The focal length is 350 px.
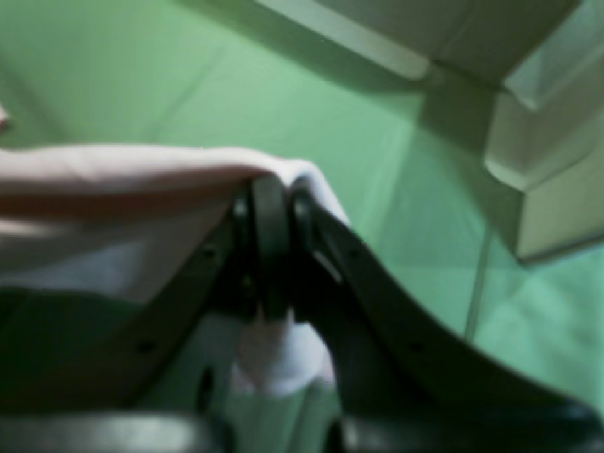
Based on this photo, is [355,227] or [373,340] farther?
[355,227]

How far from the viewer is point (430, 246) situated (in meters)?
0.398

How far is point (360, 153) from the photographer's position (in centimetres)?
41.8

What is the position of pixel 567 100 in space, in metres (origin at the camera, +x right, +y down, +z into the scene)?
(0.346, -0.165, 0.465)

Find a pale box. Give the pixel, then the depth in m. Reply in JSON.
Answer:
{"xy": [573, 126], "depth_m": 0.435}

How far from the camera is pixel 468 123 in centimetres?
49.6

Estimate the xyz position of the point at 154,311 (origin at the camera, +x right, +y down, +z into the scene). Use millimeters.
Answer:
(-29, 16, 65)

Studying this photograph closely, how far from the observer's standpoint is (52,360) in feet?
0.820

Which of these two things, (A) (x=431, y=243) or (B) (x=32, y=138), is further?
(A) (x=431, y=243)

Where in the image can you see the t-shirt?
[70,189]

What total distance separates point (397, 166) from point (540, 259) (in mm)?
192

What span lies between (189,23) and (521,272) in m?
0.499

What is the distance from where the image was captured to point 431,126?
47.2 centimetres

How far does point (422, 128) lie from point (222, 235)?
435 mm

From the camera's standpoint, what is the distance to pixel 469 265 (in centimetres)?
40.4

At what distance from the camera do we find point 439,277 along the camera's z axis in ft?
1.265

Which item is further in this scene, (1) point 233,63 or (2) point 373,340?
(1) point 233,63

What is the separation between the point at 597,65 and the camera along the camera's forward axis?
1.442ft

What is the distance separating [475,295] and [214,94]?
14.49 inches
